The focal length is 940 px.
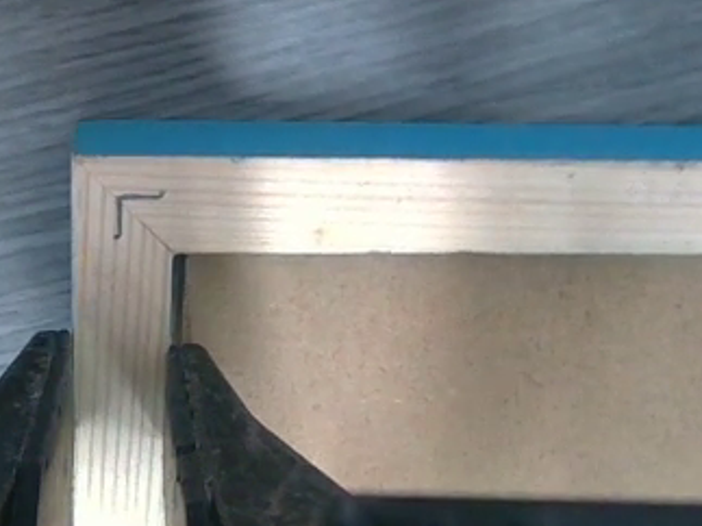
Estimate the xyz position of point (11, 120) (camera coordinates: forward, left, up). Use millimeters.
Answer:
(140, 53, 22)

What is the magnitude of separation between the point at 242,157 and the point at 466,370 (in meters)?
0.06

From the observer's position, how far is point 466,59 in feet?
0.51

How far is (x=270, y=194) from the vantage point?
14.1cm

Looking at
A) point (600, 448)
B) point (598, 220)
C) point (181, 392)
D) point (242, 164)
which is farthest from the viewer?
point (600, 448)

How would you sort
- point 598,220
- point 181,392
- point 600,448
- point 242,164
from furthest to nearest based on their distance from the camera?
point 600,448, point 598,220, point 242,164, point 181,392

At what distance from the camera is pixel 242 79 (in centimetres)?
14.7

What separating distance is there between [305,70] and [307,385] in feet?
0.18

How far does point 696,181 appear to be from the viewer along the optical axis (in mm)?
162

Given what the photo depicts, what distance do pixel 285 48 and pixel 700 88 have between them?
68 millimetres

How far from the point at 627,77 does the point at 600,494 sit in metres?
0.08

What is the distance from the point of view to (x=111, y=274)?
0.447ft

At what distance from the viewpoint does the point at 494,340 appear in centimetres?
17.4

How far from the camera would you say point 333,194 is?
14.4 centimetres

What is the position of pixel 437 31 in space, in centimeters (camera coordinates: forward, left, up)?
(15.2, -1.3, 3.6)

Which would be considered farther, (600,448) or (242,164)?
(600,448)

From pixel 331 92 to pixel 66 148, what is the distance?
0.141ft

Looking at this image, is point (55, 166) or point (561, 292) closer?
point (55, 166)

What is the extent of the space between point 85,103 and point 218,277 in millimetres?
36

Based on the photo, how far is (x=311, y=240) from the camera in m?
0.15

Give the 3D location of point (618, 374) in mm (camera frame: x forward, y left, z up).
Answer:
(183, -46, -20)

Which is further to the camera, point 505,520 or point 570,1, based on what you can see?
point 570,1

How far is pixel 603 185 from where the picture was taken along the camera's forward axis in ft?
0.52
